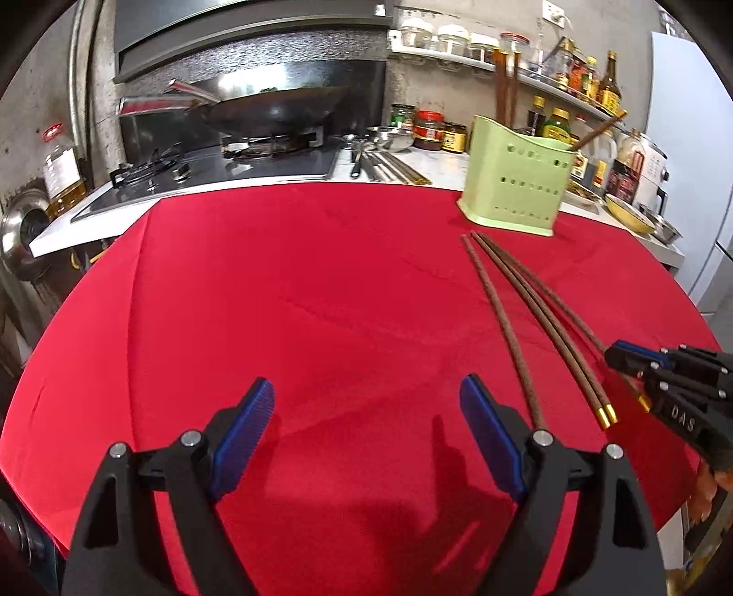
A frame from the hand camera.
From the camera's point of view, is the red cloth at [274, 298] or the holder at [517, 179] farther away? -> the holder
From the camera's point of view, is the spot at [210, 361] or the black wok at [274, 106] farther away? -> the black wok at [274, 106]
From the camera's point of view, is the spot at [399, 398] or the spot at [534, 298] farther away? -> the spot at [534, 298]
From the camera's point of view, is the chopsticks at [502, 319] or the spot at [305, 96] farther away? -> the spot at [305, 96]
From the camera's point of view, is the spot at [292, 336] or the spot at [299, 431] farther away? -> the spot at [292, 336]
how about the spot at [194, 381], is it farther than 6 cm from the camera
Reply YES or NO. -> YES
